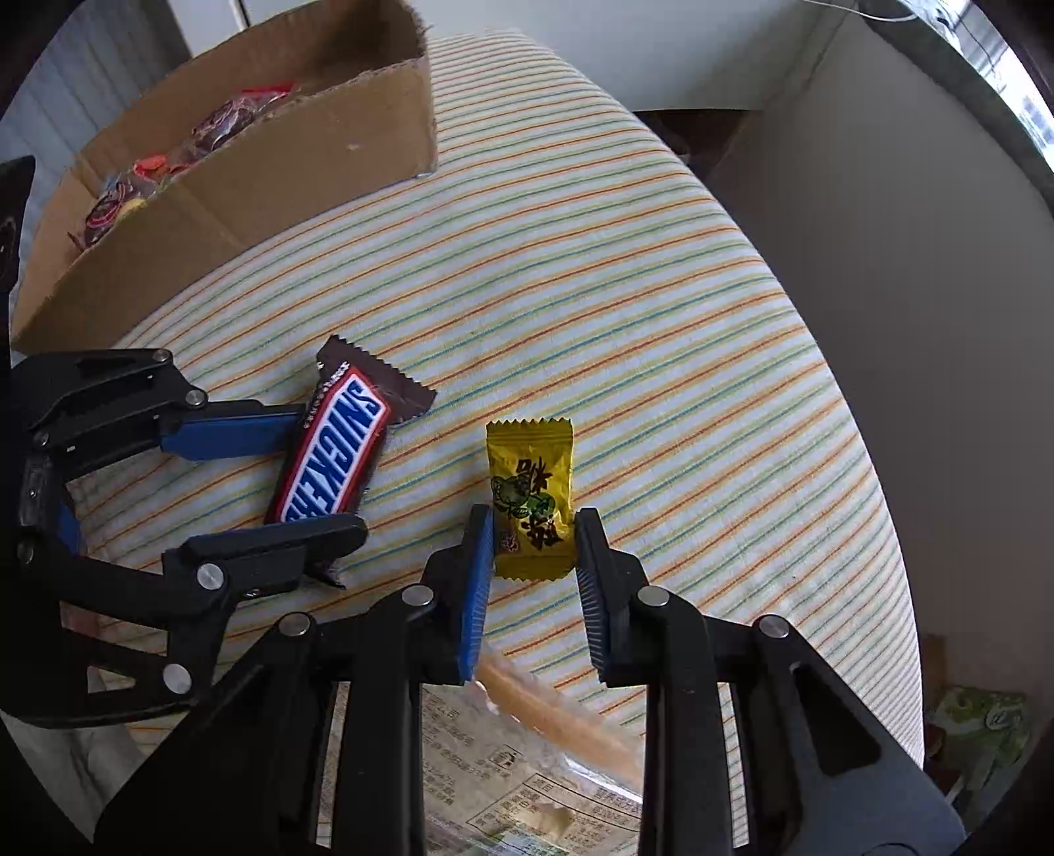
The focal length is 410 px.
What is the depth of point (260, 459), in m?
0.123
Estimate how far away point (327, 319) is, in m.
0.138
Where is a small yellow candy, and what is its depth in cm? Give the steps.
Location: (530, 480)
Opposite edges: (529, 420), (534, 581)
Apparent size = sqrt((534 - 529)^2 + (581 - 420)^2) = 161 px
Actual size: about 5.0 cm
Distance from the camera = focal length * actual size / apparent size = 410 * 5.0 / 161 = 12.7 cm
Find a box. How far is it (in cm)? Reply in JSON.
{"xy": [296, 164], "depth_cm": 11.4}
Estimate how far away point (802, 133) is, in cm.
36.8
